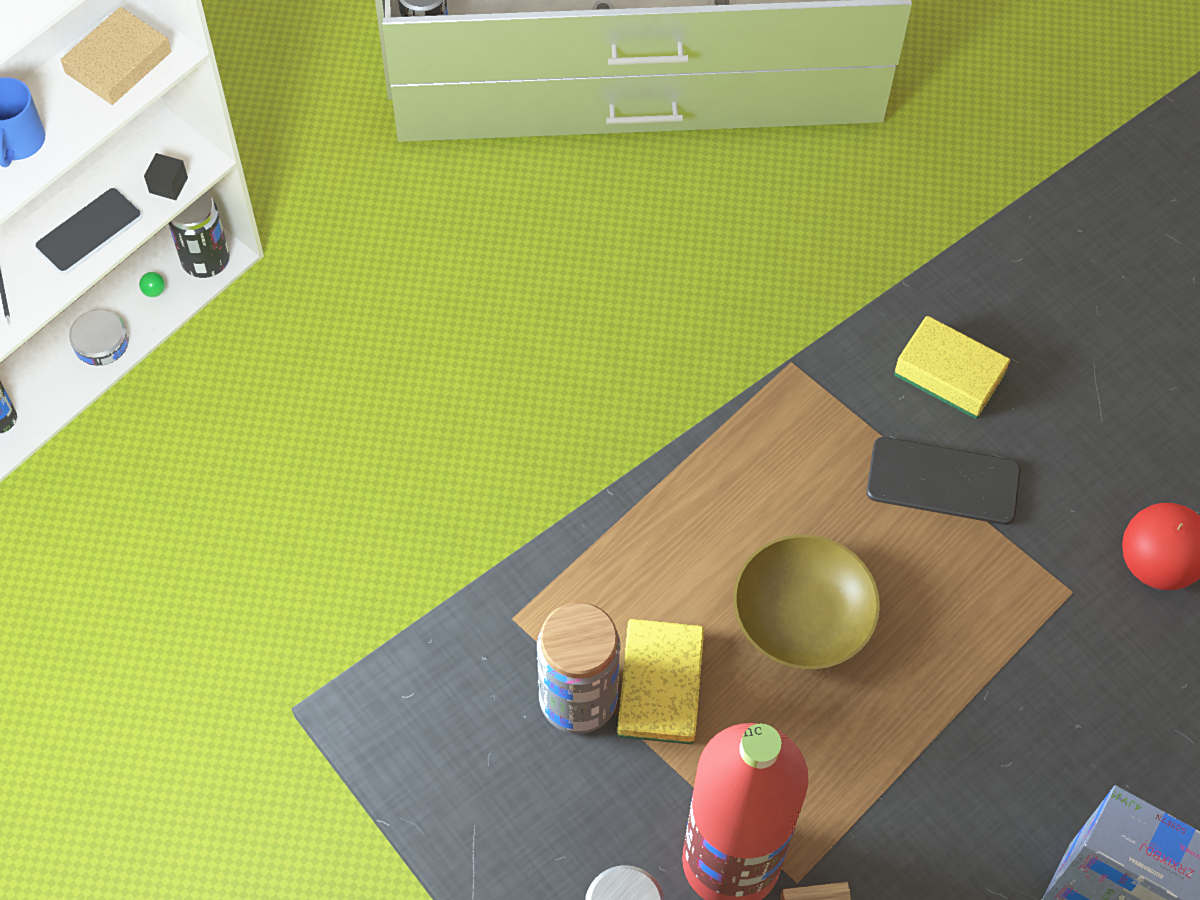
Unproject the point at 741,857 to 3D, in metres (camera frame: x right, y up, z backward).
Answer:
(0.115, -0.331, -1.613)

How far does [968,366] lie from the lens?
1.98 metres

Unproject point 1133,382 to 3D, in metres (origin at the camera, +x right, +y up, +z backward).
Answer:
(0.540, 0.068, -2.009)

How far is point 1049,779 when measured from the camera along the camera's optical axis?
181.2 cm

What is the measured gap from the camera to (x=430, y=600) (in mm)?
2863

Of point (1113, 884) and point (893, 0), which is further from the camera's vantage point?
point (893, 0)

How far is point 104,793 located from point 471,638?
1061 millimetres

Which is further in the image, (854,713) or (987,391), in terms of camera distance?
(987,391)

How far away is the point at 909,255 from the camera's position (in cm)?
315.1

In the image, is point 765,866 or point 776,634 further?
point 776,634

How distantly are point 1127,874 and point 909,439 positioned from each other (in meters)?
0.52

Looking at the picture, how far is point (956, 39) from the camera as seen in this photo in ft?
11.01

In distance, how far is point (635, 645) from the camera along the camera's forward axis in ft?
6.04

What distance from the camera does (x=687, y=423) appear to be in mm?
3004

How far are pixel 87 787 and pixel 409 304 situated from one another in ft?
2.90

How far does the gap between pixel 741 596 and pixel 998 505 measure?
0.28 meters

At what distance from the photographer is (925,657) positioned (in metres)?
1.86
